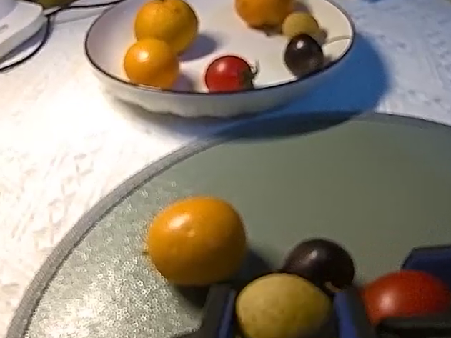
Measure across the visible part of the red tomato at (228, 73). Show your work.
Physical size: about 2.7 cm
Edges: (205, 73), (255, 73)
Size in pixels = 255 - 205 = 50 px
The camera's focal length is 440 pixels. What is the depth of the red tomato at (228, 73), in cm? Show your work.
Depth = focal length * physical size / size in pixels = 440 * 2.7 / 50 = 23.8 cm
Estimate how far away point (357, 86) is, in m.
0.272
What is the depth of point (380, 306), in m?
0.134
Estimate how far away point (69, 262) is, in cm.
16.6
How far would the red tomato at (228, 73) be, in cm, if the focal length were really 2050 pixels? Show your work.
Depth = focal length * physical size / size in pixels = 2050 * 2.7 / 50 = 110.7 cm
